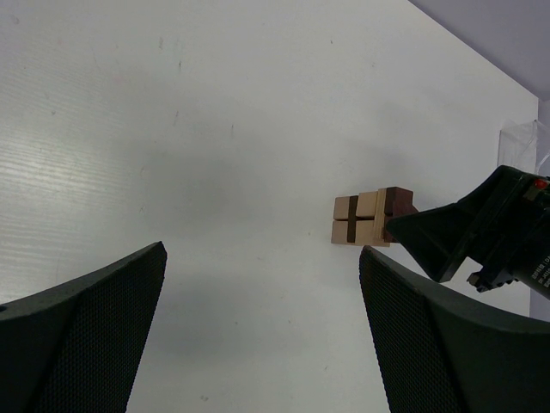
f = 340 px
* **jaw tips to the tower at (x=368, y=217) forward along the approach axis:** 6.6 inches.
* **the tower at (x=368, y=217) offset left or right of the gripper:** Right: 4.6 inches.
